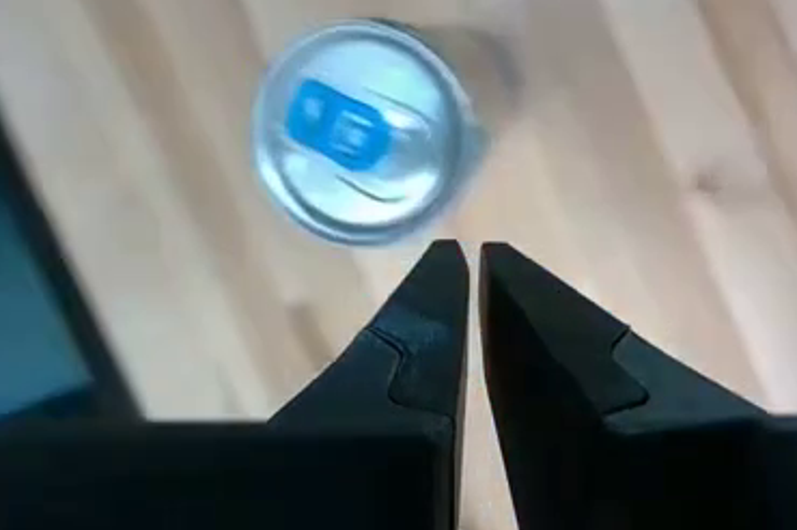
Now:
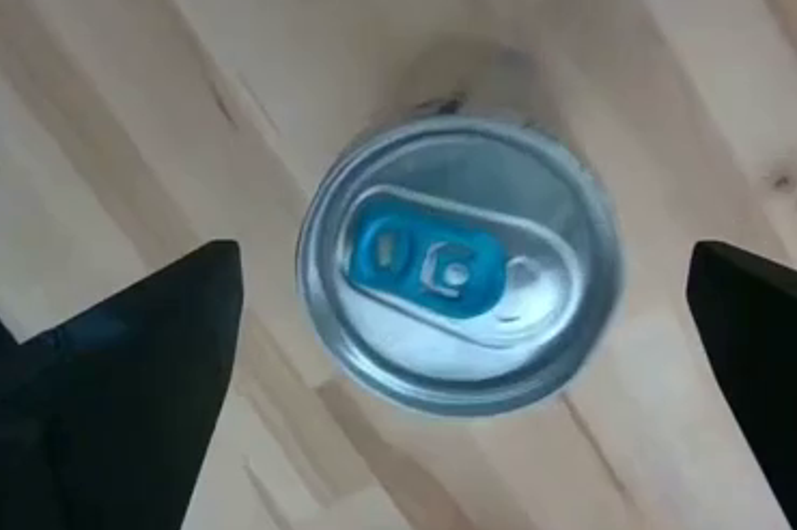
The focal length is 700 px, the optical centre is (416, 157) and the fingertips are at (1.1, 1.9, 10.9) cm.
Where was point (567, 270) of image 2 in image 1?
[432, 148]
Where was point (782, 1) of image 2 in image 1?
[722, 30]
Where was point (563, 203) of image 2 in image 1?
[437, 98]
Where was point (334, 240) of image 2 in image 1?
[281, 102]
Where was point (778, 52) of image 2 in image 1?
[714, 73]
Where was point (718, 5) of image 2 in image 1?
[667, 25]
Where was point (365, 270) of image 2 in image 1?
[297, 127]
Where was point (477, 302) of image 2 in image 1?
[366, 160]
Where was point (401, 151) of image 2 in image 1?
[335, 45]
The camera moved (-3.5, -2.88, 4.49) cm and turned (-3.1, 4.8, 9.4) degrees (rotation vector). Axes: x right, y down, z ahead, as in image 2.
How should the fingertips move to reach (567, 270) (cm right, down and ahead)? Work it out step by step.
Same point in image 1: (432, 148)
Lens distortion: small
Corrected for the turn = (432, 148) rotated by (3.1, -4.8, -9.4) degrees = (369, 112)
Disparity in x = 369 - 567 = -198 px
Pixels from centre = 369 - 416 = -47 px
Depth = (focal length * move right - pixels from centre * move ahead) / disparity = (700 * (-3.5) - (-47) * 4.49) / (-198) = (-2450 - (-211.03)) / (-198) = -2238.97 / (-198) = 11.3 cm
Right of the camera = (x - centre x) * depth / focal length = (567 - 416) * 11.3 / 700 = 2.4 cm
Down from the camera = (y - centre y) * depth / focal length = (270 - 157) * 11.3 / 700 = 1.8 cm
Offset = (right, down, depth) - fingertips = (2.4, 1.8, 11.3) - (1.1, 1.9, 10.9) = (1.3, -0.1, 0.4) cm
Between the fingers? yes
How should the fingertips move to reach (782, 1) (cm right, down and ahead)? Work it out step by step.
Same point in image 1: (722, 30)
Lens distortion: small
Corrected for the turn = (722, 30) rotated by (3.1, -4.8, -9.4) degrees = (631, -48)
Disparity in x = 631 - 782 = -151 px
Pixels from centre = 631 - 416 = 215 px
Depth = (focal length * move right - pixels from centre * move ahead) / disparity = (700 * (-3.5) - 215 * 4.49) / (-151) = (-2450 - 965.35) / (-151) = -3415.35 / (-151) = 22.6 cm
Right of the camera ≈ 12.0 cm
Down from the camera ≈ -5.1 cm
Offset = (right, down, depth) - fingertips = (12.0, -5.1, 22.6) - (1.1, 1.9, 10.9) = (10.9, -7.0, 11.7) cm
Between the fingers? no
